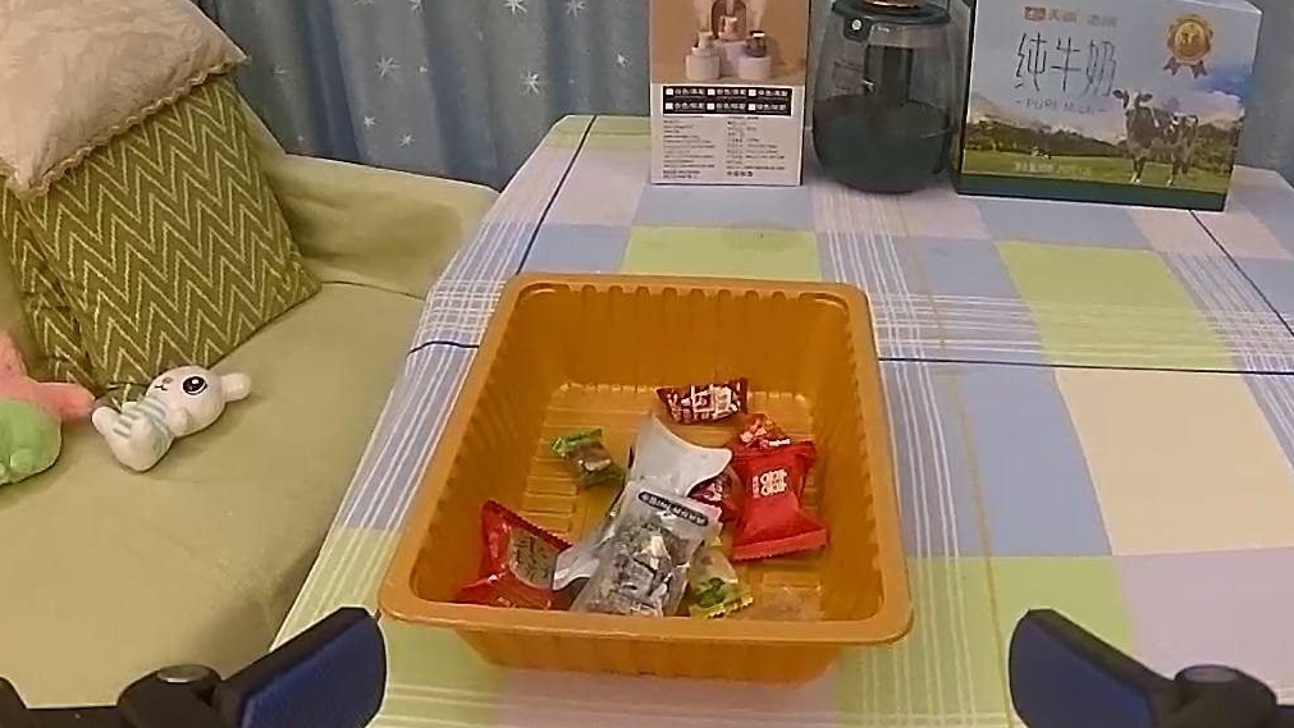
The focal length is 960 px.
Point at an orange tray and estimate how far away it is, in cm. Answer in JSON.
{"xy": [577, 352], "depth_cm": 58.4}
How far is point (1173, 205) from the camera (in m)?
0.815
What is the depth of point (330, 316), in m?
1.280
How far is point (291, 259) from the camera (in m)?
1.300
